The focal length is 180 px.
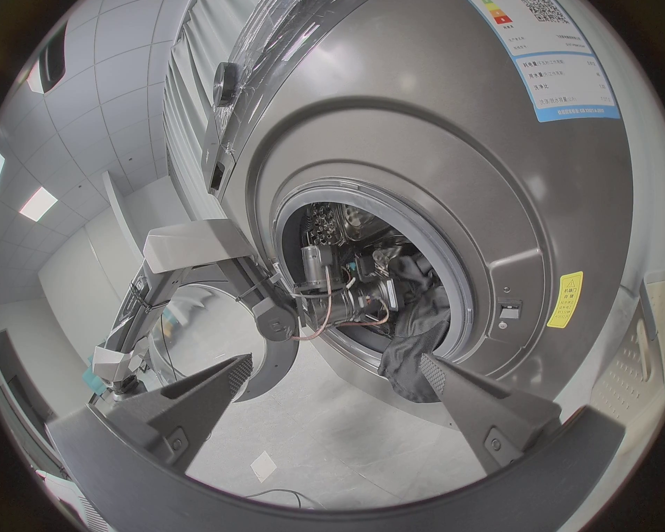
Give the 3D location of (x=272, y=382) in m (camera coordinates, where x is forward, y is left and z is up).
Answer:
(0.432, 0.165, -0.319)

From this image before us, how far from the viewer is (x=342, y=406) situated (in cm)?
54.4

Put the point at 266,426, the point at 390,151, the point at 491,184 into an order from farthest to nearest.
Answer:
the point at 266,426
the point at 390,151
the point at 491,184

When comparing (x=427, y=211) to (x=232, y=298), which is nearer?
(x=427, y=211)

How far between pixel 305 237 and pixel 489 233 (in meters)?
0.30

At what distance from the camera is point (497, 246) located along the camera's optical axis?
10.3cm

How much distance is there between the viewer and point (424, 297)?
1.032 feet

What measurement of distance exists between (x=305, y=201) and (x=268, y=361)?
401 mm

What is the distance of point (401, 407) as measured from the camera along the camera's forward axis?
431 mm

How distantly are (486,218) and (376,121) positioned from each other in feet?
0.34

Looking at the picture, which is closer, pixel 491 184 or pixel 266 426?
pixel 491 184

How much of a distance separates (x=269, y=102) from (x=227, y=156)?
0.479 ft

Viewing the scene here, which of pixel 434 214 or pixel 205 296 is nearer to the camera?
pixel 434 214

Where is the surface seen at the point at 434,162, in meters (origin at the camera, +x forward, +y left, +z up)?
(0.102, -0.069, 0.070)

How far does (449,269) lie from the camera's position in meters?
0.14

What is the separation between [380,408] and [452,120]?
685 mm

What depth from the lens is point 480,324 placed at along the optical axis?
0.472 ft

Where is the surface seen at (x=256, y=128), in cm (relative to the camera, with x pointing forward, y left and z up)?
(16.9, 8.9, 15.9)

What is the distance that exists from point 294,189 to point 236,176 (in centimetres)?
14.3

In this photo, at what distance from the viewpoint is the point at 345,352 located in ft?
1.39

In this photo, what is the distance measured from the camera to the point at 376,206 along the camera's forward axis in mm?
149

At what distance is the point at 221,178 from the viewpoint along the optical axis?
308 mm

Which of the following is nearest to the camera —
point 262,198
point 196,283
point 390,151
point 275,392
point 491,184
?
point 491,184
